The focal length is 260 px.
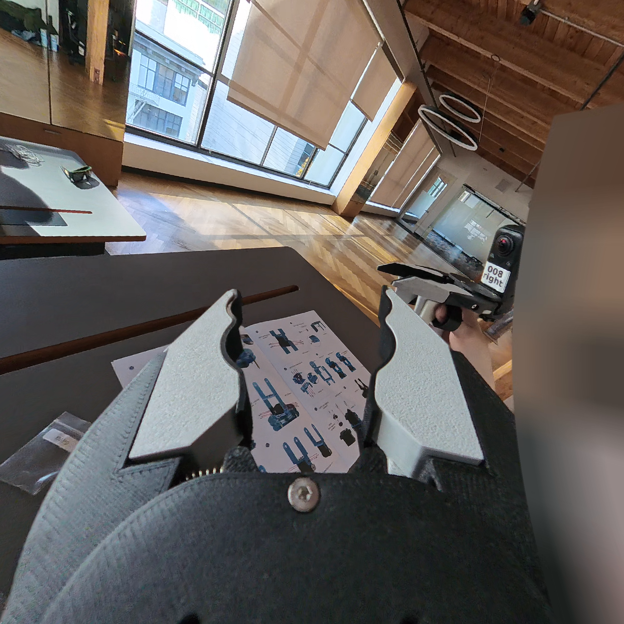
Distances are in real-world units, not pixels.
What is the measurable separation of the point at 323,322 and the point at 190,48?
3725 mm

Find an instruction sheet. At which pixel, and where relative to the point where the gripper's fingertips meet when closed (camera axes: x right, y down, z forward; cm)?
[304, 381], offset (-1.3, 13.6, 30.5)

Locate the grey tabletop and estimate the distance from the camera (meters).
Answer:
(101, 293), 0.387 meters

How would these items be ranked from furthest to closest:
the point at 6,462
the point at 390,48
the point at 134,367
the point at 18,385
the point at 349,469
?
the point at 390,48 → the point at 349,469 → the point at 134,367 → the point at 18,385 → the point at 6,462

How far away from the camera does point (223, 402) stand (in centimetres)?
7.2

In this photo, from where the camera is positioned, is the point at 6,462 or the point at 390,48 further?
the point at 390,48

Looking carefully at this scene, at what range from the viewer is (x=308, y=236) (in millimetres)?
4293

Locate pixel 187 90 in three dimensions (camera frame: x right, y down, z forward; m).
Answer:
(-1.423, -2.533, 2.990)

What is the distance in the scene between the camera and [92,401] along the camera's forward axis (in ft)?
0.939

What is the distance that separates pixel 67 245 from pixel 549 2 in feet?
13.870

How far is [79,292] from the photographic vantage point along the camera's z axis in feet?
1.217

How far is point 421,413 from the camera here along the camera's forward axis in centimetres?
6.9

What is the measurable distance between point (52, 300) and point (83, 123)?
2.669 meters

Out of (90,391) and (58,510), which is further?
(90,391)

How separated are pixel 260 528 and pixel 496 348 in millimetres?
2884

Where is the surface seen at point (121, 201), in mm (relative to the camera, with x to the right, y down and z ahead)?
(-1778, -1031, 2438)

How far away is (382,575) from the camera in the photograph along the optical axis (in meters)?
0.041

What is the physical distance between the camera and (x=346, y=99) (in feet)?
14.812

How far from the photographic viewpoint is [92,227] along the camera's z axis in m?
1.088
